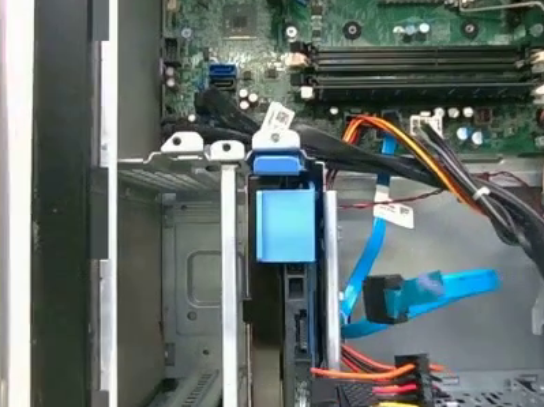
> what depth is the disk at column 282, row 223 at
It's about 0.198 metres away.
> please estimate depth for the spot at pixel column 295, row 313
Roughly 0.201 metres.
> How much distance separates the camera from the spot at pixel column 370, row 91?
0.318 metres from the camera.
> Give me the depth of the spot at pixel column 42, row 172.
About 0.186 metres from the camera.
